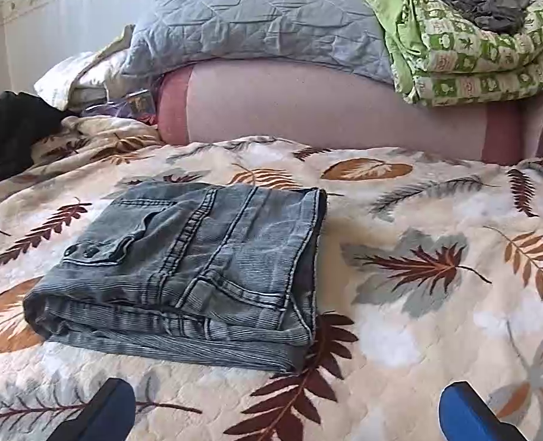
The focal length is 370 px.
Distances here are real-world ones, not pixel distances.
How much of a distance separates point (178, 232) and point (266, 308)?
0.339ft

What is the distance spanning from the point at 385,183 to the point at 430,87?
22.7 centimetres

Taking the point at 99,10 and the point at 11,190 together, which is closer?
the point at 11,190

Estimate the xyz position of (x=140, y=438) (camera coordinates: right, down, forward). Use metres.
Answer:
(-0.078, 0.124, 0.175)

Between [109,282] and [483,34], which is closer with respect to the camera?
[109,282]

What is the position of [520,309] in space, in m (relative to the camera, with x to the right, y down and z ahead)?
(0.218, 0.070, 0.260)

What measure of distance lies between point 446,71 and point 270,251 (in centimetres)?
47.8

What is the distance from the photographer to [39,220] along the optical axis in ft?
1.439

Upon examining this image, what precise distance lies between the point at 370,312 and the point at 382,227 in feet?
0.458

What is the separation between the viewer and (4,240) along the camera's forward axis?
389 millimetres

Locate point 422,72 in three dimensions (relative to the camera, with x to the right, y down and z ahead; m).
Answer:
(0.255, -0.265, 0.561)

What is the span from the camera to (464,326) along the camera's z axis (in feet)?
0.813

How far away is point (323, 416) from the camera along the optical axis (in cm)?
19.0

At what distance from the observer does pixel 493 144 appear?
635 mm

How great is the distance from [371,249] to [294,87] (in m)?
0.451

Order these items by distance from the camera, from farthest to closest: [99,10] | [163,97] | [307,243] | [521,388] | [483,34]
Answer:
[99,10] → [163,97] → [483,34] → [307,243] → [521,388]

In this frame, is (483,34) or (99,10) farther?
(99,10)

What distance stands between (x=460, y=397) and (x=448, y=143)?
664 mm

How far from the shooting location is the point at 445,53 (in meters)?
0.507

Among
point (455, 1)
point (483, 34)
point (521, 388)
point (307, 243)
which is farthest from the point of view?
point (455, 1)

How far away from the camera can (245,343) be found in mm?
223

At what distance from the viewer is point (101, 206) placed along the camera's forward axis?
1.520 feet

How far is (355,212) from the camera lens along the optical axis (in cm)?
41.1
